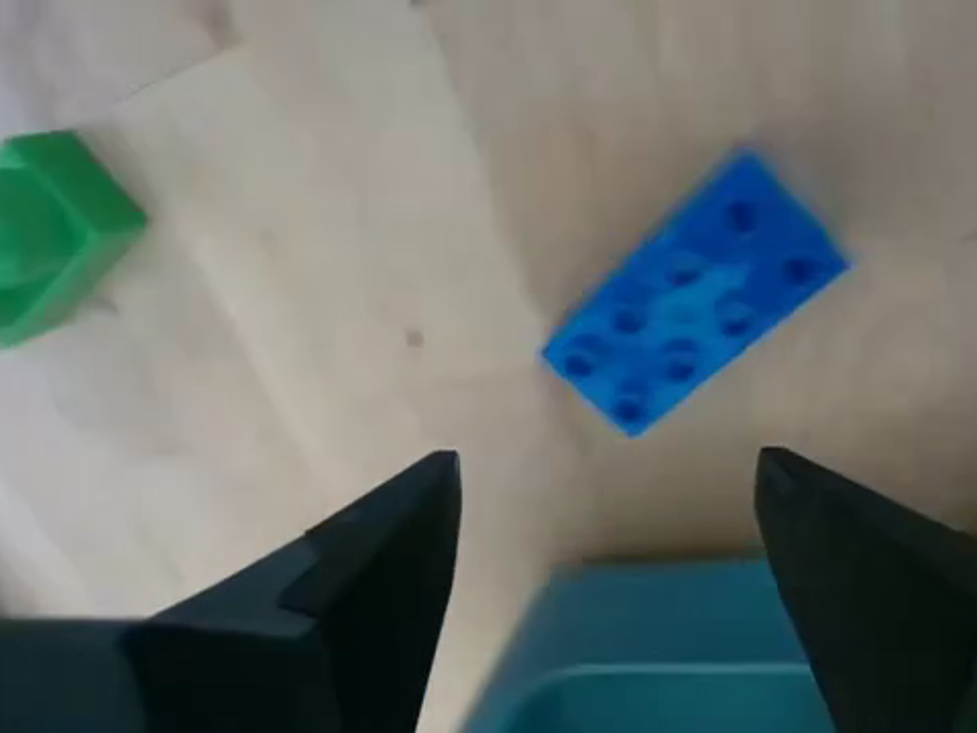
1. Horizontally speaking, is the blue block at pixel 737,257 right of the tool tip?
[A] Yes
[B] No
[A]
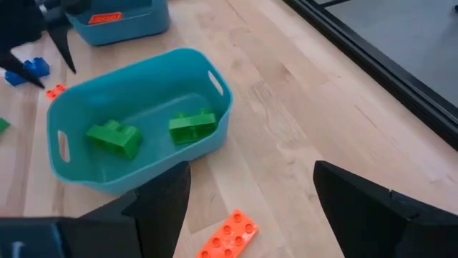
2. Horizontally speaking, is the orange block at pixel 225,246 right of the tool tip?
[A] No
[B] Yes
[A]
